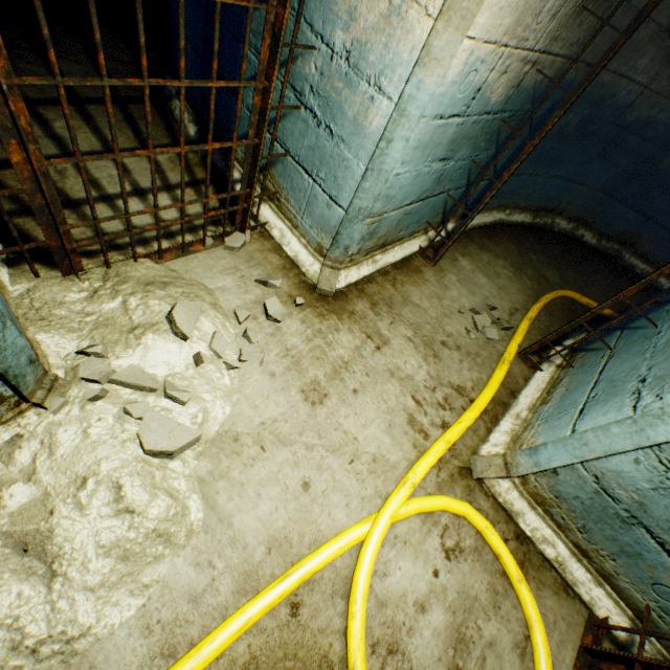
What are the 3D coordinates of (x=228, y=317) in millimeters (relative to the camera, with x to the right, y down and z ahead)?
(-680, -111, 2145)

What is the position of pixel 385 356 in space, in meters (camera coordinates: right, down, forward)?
(0.37, 0.16, 2.45)

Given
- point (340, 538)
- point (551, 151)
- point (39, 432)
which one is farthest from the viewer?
point (551, 151)

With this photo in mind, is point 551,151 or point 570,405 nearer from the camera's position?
point 570,405

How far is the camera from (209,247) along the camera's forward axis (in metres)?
2.35

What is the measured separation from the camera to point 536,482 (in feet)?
6.50

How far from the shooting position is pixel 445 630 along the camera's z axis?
1.67 metres

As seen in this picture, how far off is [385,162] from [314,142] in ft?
1.70

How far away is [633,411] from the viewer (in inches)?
62.6

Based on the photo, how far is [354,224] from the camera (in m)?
2.19

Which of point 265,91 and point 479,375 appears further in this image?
point 479,375

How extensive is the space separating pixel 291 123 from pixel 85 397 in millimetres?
1937

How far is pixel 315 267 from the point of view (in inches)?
99.1

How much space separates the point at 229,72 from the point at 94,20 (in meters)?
1.44

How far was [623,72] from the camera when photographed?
2928 mm

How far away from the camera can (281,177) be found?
7.92 ft

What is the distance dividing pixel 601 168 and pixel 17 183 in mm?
5597

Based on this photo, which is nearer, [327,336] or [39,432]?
[39,432]

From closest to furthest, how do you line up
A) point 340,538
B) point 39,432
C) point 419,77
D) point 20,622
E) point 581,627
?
1. point 20,622
2. point 39,432
3. point 419,77
4. point 340,538
5. point 581,627

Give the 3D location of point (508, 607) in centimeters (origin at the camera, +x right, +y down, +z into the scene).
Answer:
(95, 150, 184)

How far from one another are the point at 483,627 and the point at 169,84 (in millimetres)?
2980

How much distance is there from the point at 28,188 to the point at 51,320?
61 cm

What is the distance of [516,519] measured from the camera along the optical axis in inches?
82.3
